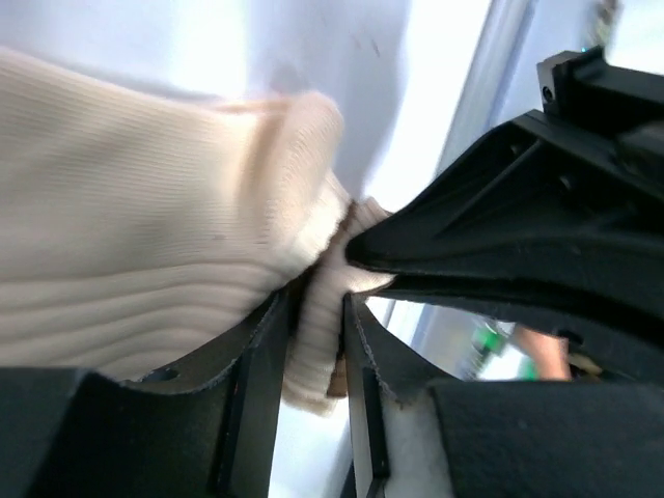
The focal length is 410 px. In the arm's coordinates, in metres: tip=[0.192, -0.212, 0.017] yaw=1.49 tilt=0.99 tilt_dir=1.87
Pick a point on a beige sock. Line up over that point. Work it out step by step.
Beige sock: at (156, 217)
Spot straight below the gripper: (314, 299)
Offset right in the image ≈ -0.046 m
Offset up in the image ≈ 0.049 m
Image right, in the arm's axes = (cos(yaw), sin(yaw)) = (cos(1.49), sin(1.49)) = (0.081, 0.997)
Image up, in the arm's axes = (-sin(yaw), cos(yaw)) = (-0.997, 0.081)
Move = offset right · image right + offset up · image up = -0.046 · (0.081, 0.997) + 0.049 · (-0.997, 0.081) = (-0.053, -0.042) m
Target = tip + move = (0.192, -0.212) + (-0.053, -0.042) = (0.139, -0.254) m
Distance to move = √((-0.053)² + (-0.042)²) = 0.068 m
Lined up before the move (within 0.02 m)? 0.068 ≥ 0.02, so no
